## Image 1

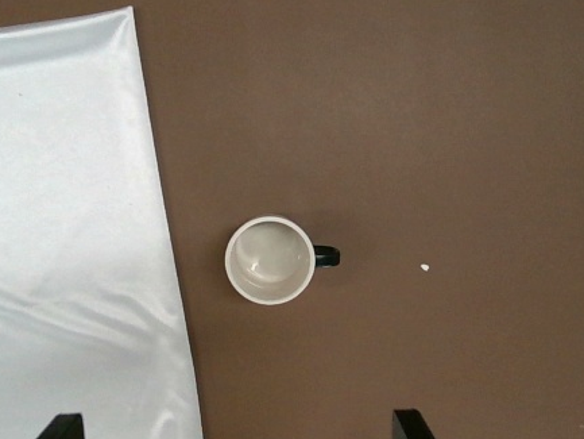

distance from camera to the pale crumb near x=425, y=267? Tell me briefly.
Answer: About 25.3 in.
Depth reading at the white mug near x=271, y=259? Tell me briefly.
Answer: I'd say 24.9 in.
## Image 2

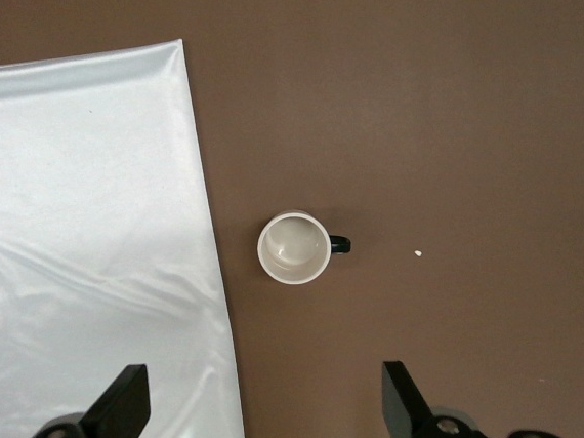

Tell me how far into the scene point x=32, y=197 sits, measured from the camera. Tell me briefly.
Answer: It's 23.1 in away.
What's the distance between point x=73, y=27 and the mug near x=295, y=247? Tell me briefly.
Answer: ~17.6 in
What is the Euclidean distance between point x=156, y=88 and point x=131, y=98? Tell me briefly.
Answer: About 1.6 in apart.
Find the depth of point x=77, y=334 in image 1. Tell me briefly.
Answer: Around 24.9 in.
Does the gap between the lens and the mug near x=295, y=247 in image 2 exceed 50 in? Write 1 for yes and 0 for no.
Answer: 0
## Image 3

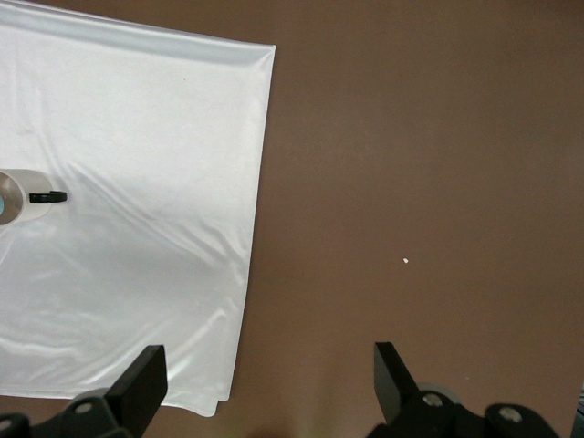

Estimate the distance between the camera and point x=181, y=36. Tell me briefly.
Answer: The depth is 23.6 in.
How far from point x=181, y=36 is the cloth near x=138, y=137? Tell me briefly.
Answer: About 7.4 in apart.
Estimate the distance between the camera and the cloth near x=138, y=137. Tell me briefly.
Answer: That's 24.3 in.
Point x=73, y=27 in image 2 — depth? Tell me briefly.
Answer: Roughly 22.0 in.
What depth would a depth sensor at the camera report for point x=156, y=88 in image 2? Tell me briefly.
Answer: Depth: 22.3 in.
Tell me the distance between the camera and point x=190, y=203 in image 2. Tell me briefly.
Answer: I'd estimate 23.2 in.
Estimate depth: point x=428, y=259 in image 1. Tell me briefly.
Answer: It's 25.3 in away.
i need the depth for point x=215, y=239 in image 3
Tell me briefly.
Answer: The depth is 25.7 in.
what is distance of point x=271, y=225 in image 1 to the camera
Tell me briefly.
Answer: Point x=271, y=225 in image 1 sits about 24.6 in away.
